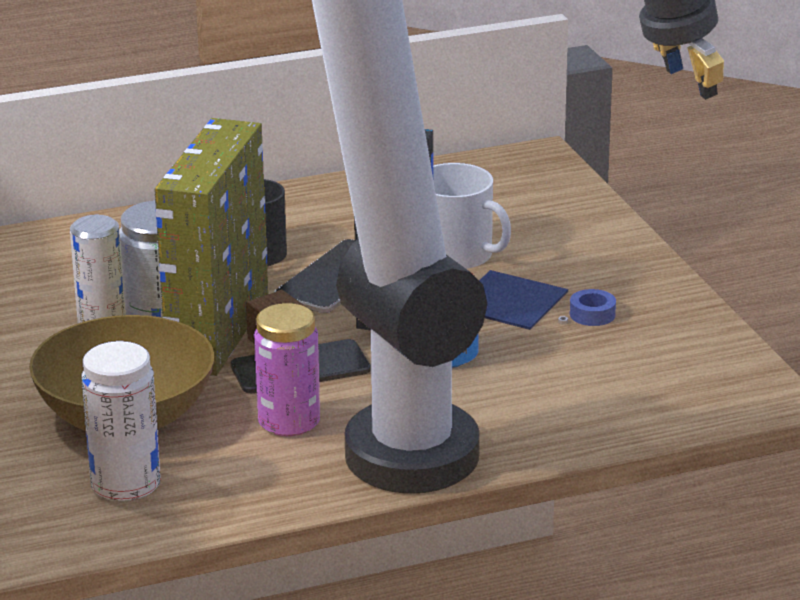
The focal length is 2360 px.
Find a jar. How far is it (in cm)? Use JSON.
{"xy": [121, 421], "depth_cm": 227.2}
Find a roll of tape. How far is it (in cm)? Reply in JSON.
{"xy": [592, 307], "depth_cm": 262.3}
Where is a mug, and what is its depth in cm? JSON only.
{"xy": [468, 213], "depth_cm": 271.2}
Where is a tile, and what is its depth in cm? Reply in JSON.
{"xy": [518, 299], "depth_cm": 267.2}
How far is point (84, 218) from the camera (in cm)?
256.9
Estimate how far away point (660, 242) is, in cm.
280.0
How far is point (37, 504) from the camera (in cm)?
232.1
